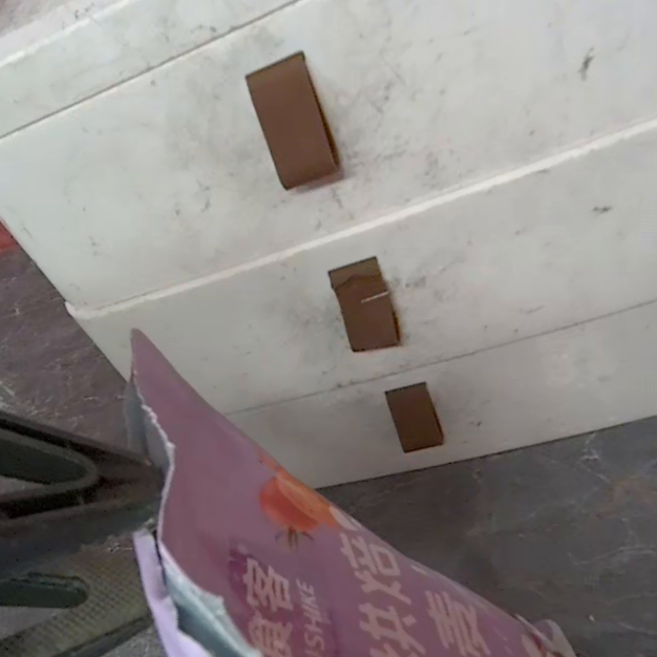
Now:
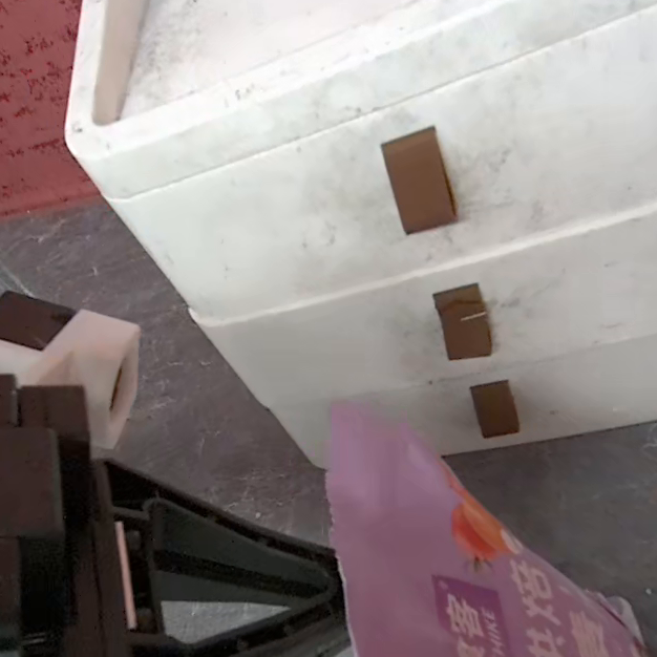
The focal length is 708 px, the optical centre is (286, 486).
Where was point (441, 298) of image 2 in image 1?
[336, 276]
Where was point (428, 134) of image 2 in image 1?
[297, 62]
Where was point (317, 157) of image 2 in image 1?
[176, 95]
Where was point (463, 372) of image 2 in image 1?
[373, 371]
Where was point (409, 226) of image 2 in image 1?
[287, 180]
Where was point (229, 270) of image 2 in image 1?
[96, 246]
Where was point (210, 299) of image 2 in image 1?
[82, 285]
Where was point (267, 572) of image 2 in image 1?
moved
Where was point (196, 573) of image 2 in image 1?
moved
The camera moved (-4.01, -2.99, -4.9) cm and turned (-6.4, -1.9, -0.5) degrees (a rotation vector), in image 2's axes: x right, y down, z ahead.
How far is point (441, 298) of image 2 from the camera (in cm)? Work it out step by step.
Same point in image 1: (336, 276)
Lens distortion: small, but non-square pixels can throw off triangulation
Depth ≈ 32.1 cm
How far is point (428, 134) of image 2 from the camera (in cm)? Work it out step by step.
Same point in image 1: (297, 62)
Lens distortion: small, but non-square pixels can throw off triangulation
Depth ≈ 25.4 cm
